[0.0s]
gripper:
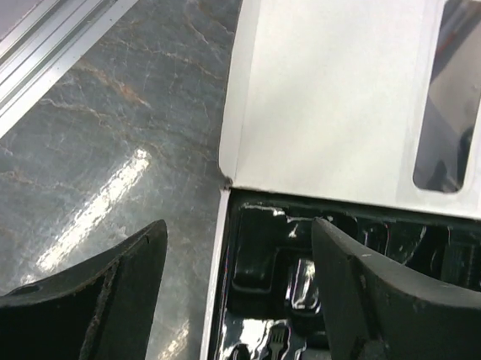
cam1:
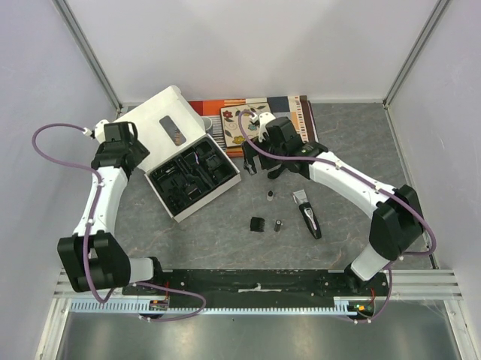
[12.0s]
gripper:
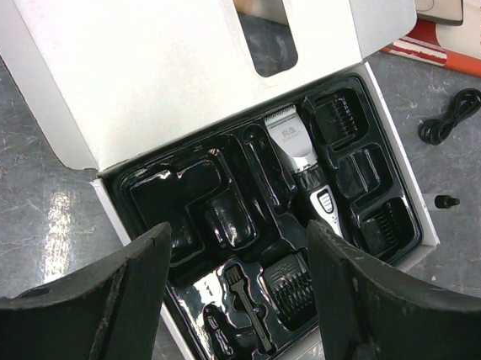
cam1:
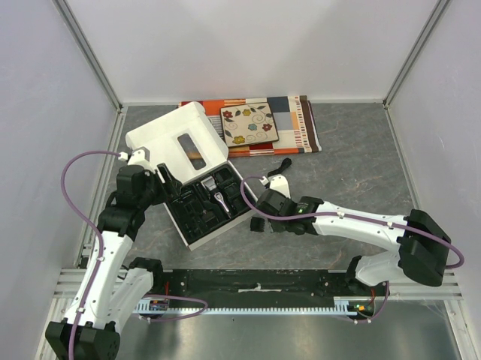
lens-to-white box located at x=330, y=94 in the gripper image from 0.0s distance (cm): 25.0
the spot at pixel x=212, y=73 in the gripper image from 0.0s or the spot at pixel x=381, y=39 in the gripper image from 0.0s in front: spot at pixel x=381, y=39 in the gripper image from 0.0s
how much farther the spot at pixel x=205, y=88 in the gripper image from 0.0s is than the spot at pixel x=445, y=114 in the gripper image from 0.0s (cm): 4.2
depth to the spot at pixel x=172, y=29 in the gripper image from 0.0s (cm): 29.6
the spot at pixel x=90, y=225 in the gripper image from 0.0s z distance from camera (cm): 29.1
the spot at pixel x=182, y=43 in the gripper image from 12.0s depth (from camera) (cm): 24.2
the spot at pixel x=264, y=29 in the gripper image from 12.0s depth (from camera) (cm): 34.7
